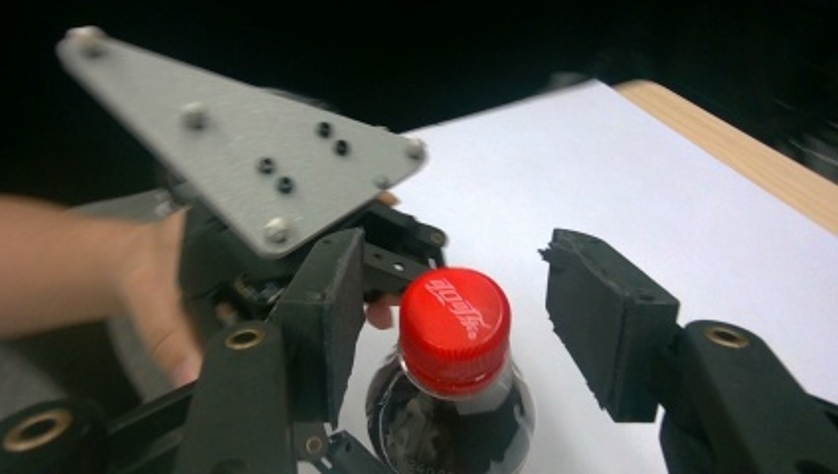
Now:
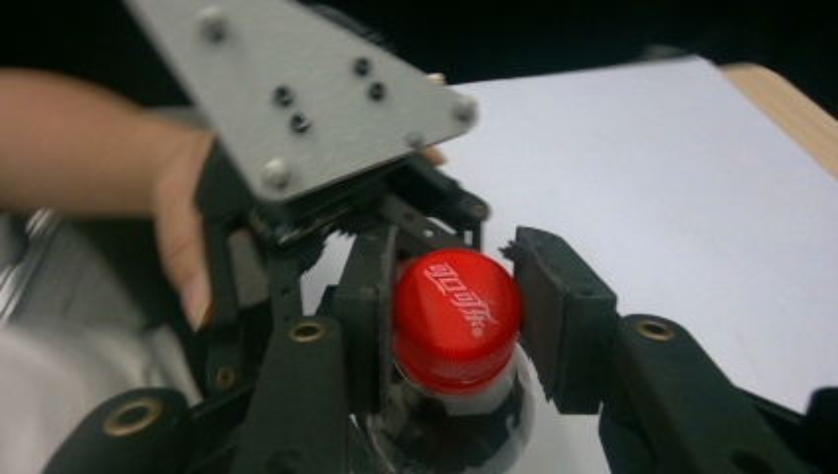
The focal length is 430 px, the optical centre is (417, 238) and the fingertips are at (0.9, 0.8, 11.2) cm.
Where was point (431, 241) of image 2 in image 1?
[402, 274]
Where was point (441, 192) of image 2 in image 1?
[401, 228]
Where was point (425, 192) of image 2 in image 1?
[387, 231]
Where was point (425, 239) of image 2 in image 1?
[397, 273]
